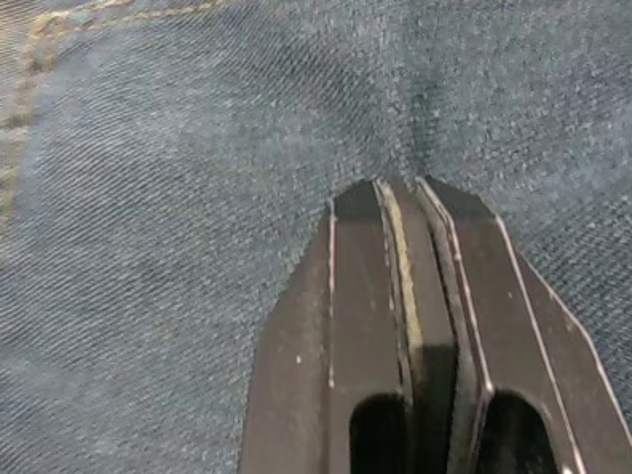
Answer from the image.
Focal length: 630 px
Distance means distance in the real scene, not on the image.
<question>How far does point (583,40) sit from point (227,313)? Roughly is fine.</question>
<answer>7 centimeters</answer>
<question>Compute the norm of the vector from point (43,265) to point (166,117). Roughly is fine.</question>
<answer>4 centimeters</answer>
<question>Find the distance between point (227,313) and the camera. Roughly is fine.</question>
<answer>10 centimeters</answer>
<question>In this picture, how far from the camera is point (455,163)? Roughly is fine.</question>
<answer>9 centimeters</answer>
